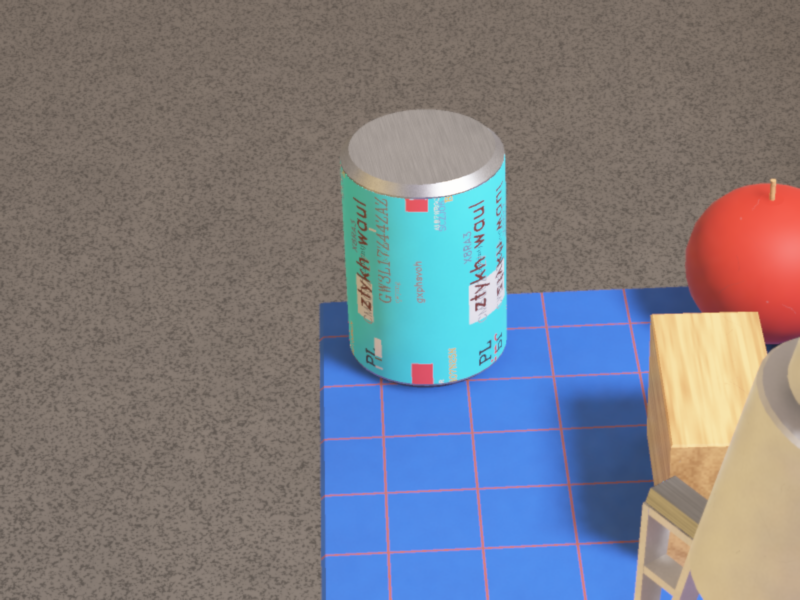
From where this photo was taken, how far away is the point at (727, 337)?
1021 mm

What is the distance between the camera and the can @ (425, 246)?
1061 mm

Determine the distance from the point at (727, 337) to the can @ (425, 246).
140 mm

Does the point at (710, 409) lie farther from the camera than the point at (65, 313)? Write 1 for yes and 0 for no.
0

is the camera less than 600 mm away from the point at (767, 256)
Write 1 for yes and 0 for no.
0

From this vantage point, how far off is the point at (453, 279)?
1073 mm

